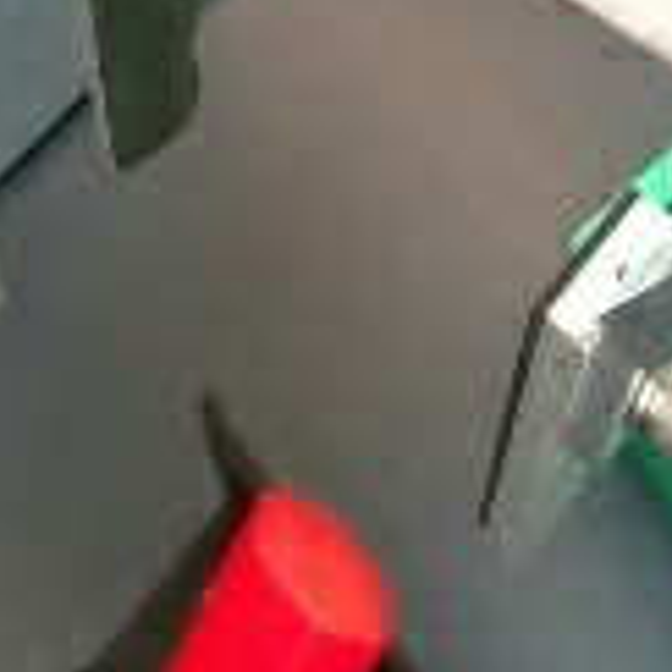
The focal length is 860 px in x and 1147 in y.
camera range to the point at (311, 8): 44 cm
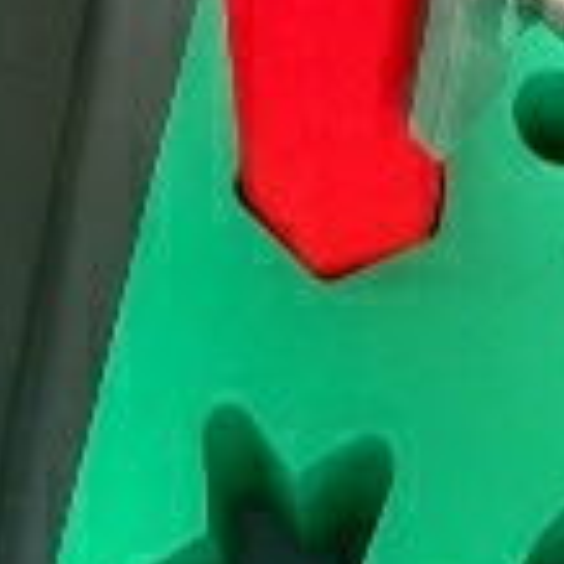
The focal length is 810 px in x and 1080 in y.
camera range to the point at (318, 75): 14 cm
